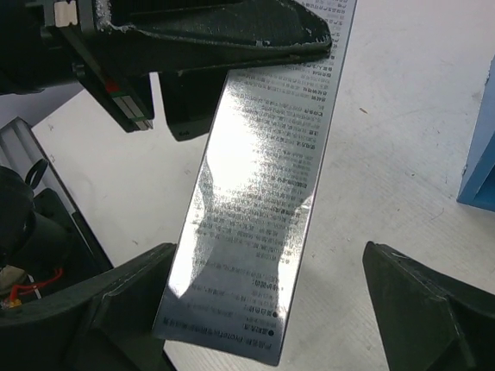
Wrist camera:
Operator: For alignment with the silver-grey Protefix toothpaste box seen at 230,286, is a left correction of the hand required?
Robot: Yes
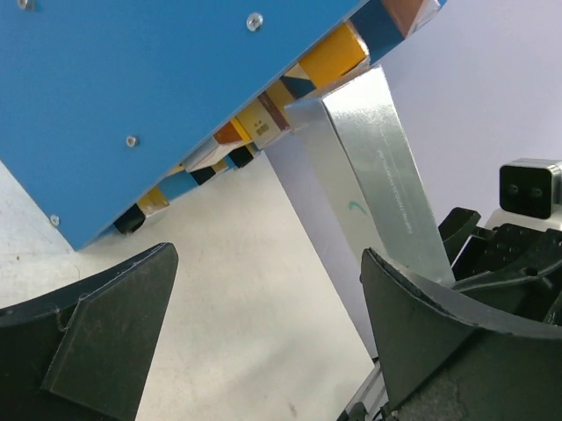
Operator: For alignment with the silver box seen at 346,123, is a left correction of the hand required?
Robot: No
